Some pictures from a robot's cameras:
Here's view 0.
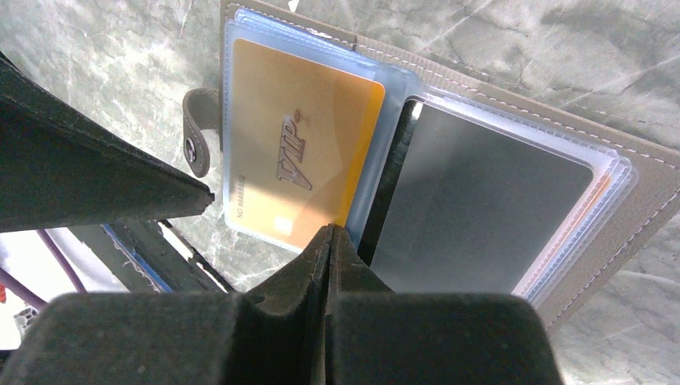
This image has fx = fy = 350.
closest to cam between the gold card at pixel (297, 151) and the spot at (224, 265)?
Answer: gold card at pixel (297, 151)
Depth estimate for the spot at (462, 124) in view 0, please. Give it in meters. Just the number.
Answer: 0.102
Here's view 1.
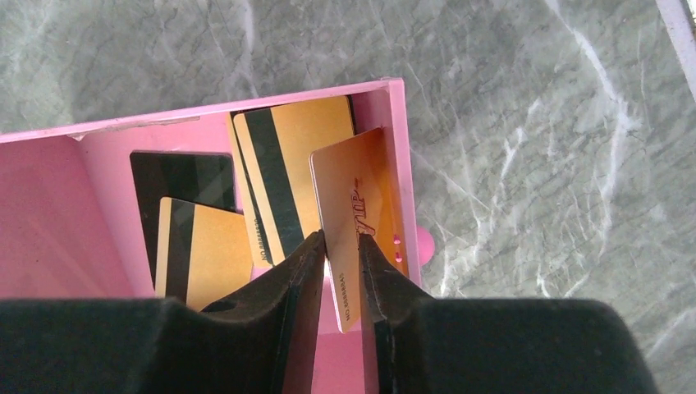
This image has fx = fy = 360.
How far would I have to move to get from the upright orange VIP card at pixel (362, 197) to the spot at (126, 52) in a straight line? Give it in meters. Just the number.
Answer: 0.136
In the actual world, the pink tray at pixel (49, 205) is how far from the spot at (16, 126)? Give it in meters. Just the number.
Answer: 0.058
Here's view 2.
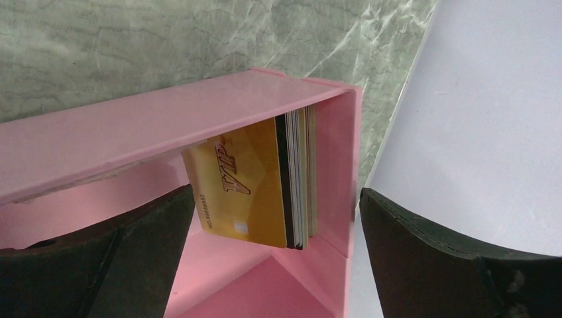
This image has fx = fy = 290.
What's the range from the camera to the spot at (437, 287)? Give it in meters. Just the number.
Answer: 0.072
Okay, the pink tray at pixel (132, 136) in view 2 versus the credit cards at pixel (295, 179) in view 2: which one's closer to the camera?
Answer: pink tray
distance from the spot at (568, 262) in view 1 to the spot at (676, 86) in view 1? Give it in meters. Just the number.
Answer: 0.102
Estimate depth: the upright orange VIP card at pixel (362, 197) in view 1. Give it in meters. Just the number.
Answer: 0.152
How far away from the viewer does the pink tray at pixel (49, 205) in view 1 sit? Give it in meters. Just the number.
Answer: 0.165
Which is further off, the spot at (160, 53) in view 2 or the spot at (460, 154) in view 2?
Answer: spot at (460, 154) in view 2
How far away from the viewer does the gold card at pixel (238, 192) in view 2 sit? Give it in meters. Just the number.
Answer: 0.142
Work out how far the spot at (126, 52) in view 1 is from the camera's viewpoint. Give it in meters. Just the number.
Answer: 0.173
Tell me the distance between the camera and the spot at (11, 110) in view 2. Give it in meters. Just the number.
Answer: 0.107
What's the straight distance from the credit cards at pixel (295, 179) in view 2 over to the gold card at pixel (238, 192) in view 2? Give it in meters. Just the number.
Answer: 0.030
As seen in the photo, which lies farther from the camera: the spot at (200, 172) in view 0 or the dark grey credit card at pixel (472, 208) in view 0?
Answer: spot at (200, 172) in view 0
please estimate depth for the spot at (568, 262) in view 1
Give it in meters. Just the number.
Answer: 0.203
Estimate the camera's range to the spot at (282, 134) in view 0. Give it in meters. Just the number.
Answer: 0.131
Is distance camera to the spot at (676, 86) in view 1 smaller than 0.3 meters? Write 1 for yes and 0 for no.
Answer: 1
